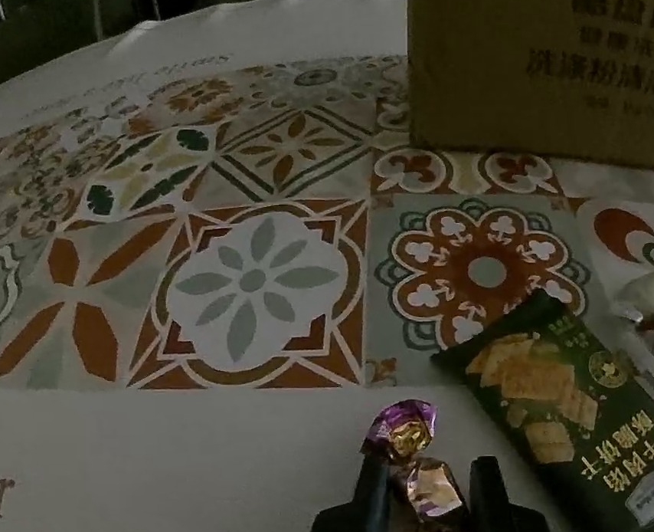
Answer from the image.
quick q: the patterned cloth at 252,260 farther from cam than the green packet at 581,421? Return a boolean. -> true
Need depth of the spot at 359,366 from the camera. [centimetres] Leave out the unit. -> 15.0
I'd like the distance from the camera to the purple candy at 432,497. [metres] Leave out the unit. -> 0.094
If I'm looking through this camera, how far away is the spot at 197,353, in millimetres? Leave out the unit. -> 164
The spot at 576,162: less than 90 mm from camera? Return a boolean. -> false
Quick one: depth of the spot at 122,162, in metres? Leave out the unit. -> 0.281
